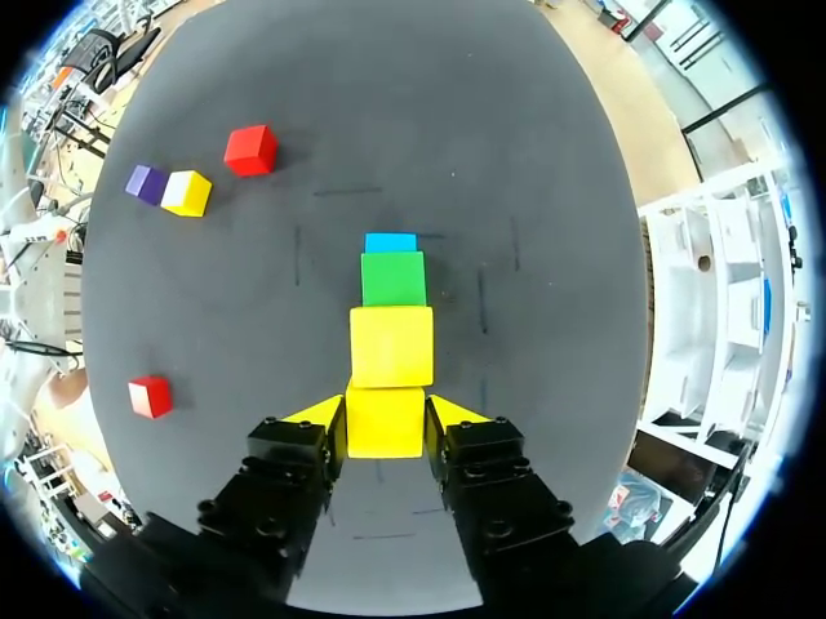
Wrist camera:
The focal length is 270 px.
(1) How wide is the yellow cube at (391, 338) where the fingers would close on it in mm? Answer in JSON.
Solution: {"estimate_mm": 30}
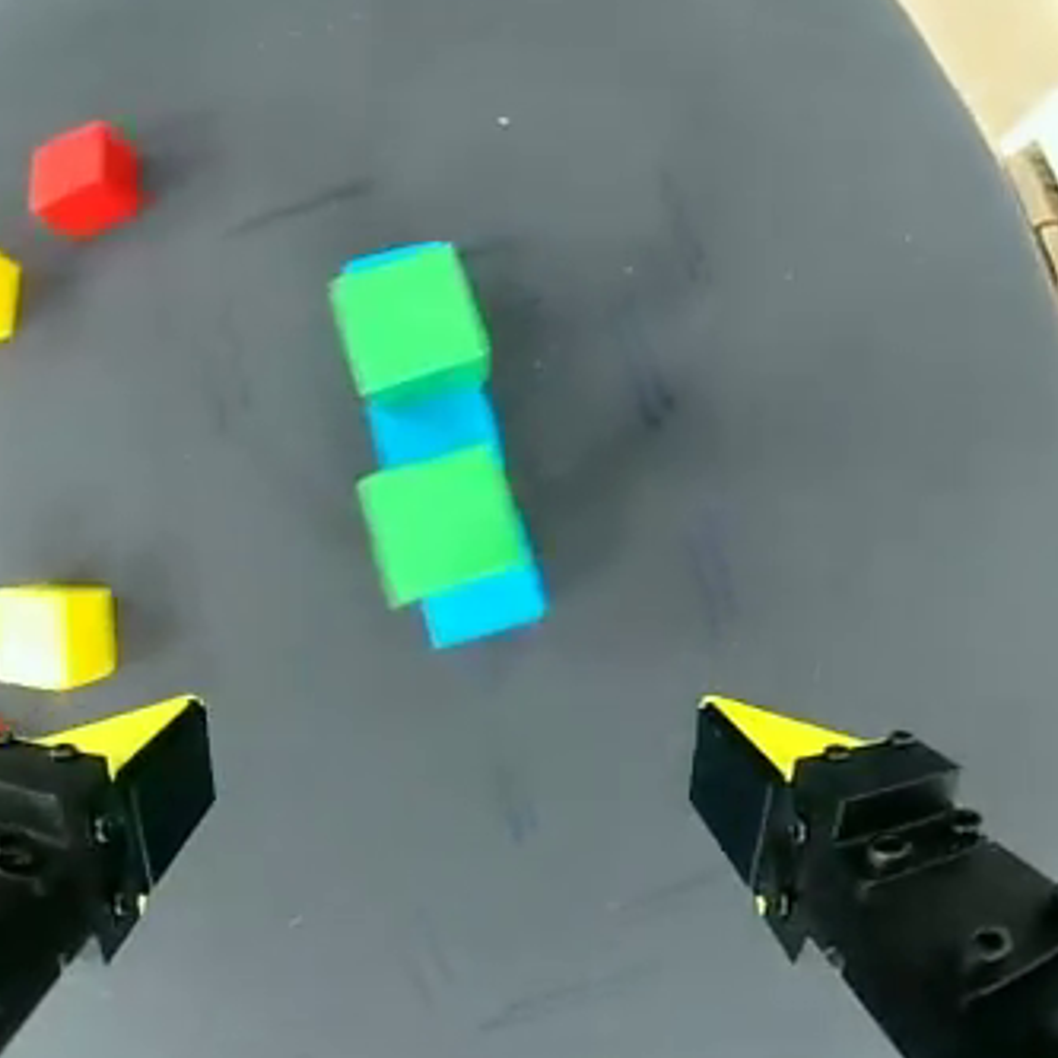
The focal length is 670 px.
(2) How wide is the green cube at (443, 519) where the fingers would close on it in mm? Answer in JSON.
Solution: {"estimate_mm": 32}
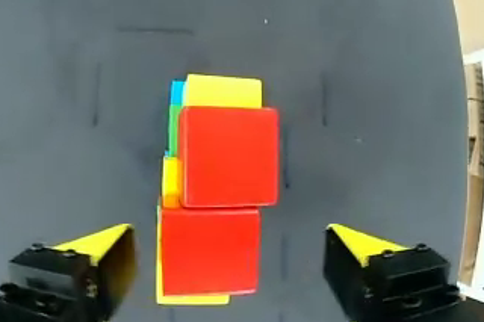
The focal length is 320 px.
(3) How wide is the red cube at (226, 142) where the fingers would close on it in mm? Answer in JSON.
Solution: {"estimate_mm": 30}
